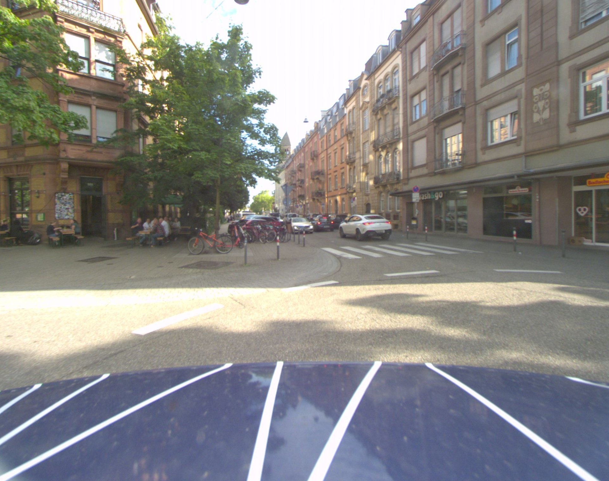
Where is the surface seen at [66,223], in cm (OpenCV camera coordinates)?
(-1275, -87, 1443)

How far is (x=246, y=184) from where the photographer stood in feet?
44.1

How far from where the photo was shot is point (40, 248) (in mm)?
13510

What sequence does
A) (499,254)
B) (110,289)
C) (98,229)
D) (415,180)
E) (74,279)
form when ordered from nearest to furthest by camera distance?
1. (110,289)
2. (74,279)
3. (499,254)
4. (98,229)
5. (415,180)

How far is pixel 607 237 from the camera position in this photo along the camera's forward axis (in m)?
13.5

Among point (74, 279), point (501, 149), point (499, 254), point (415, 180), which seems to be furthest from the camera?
point (415, 180)

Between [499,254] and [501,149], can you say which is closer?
[499,254]

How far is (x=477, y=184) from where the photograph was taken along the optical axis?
15555mm

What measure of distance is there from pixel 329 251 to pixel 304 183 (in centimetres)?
4950

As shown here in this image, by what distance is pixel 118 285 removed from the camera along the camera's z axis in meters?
6.89

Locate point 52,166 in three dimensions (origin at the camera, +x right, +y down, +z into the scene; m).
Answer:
(-13.14, -3.81, 13.77)

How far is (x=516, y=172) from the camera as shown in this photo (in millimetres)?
14793

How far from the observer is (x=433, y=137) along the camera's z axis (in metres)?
20.2

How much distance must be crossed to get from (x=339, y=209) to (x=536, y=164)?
90.6 ft

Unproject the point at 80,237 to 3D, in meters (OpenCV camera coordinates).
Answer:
(-11.76, -0.13, 14.22)

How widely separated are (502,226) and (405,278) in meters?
10.7

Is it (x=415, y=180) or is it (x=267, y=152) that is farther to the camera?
(x=415, y=180)

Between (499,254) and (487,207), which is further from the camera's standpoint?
(487,207)

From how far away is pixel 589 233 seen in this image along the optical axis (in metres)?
13.2

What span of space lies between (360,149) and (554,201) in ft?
70.5

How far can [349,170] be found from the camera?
119 feet

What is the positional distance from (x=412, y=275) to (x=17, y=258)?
47.9ft

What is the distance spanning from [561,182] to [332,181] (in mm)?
31754
